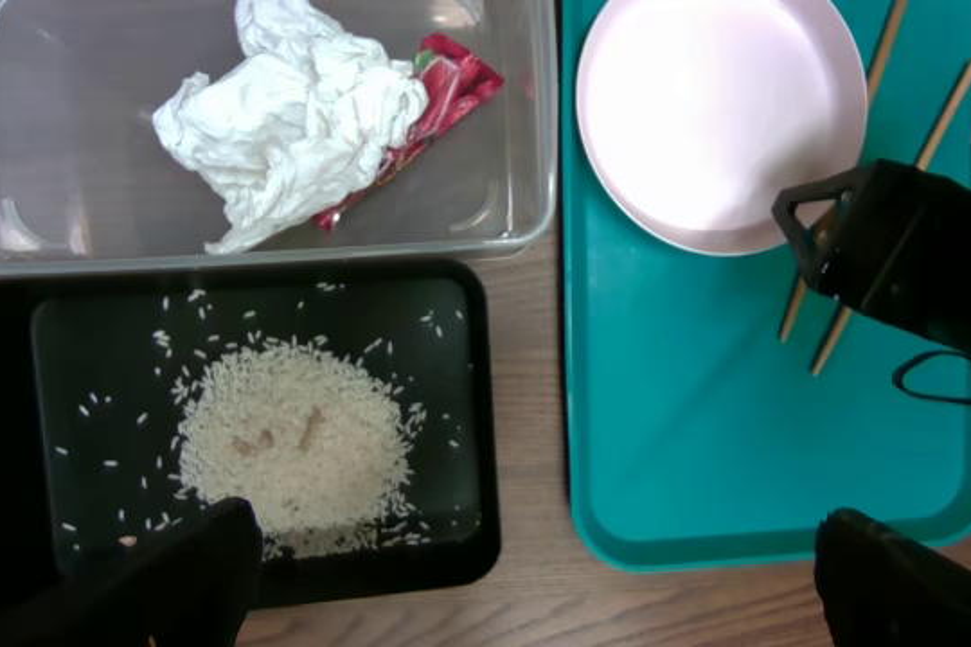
Query: What movement along the gripper's own three axes takes its tips to the chopstick at (941, 128)?
A) right by 270 mm, then up by 20 mm, then forward by 339 mm B) left by 270 mm, then up by 20 mm, then forward by 339 mm
Result: A)
Query: how far is the hand from the teal tray at (729, 446) at the finger tips
A) 323 mm B) 495 mm C) 211 mm
Result: A)
Query: What distance is the black tray at (58, 331) from the robot's fingertips?
A) 35 mm B) 76 mm C) 364 mm D) 166 mm
Result: C)
Query: How far does the TCP still need to travel forward to reach the level of the rice at (317, 469)?
A) 208 mm B) 142 mm
Result: A)
Query: How far do I shift left or right to line up with the rice at (317, 469)?
A) right by 136 mm B) left by 136 mm
Result: B)
